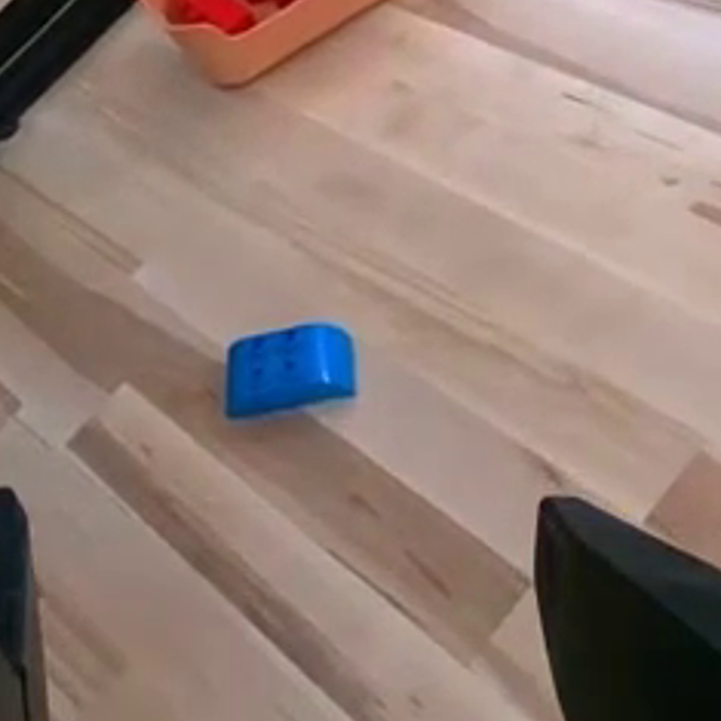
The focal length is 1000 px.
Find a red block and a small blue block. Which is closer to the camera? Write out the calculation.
Red block: pixel (207, 1), depth ≈ 58.3 cm
Small blue block: pixel (286, 369), depth ≈ 45.9 cm
Compare the depths: 45.9 < 58.3
Closer to the camera: small blue block
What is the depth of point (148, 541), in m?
0.464
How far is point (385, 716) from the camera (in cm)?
39.0
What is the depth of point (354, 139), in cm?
54.4
